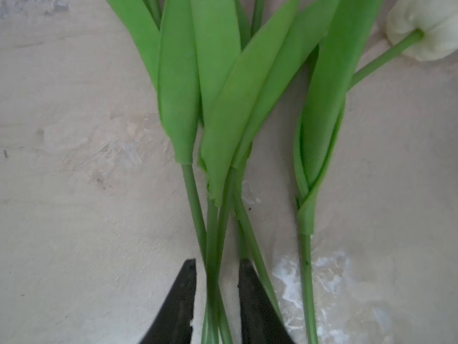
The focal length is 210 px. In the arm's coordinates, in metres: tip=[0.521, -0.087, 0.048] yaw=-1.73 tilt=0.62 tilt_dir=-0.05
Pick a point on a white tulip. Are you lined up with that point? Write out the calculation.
White tulip: pixel (449, 6)
Spot straight below the gripper: (216, 269)
Offset right in the picture ≈ 0.105 m
Offset up in the picture ≈ 0.109 m
Picture right, in the arm's axes = (cos(yaw), sin(yaw)) = (cos(-1.73), sin(-1.73)) = (-0.159, -0.987)
Picture up, in the arm's axes = (-sin(yaw), cos(yaw)) = (0.987, -0.159)
Move = offset right · picture right + offset up · picture up = 0.105 · (-0.159, -0.987) + 0.109 · (0.987, -0.159) = (0.091, -0.121) m
Goal = tip + move = (0.521, -0.087) + (0.091, -0.121) = (0.612, -0.208) m
Distance to move = √(0.091² + (-0.121)²) = 0.151 m
Lined up (within 0.02 m)? 0.151 ≥ 0.02, so no
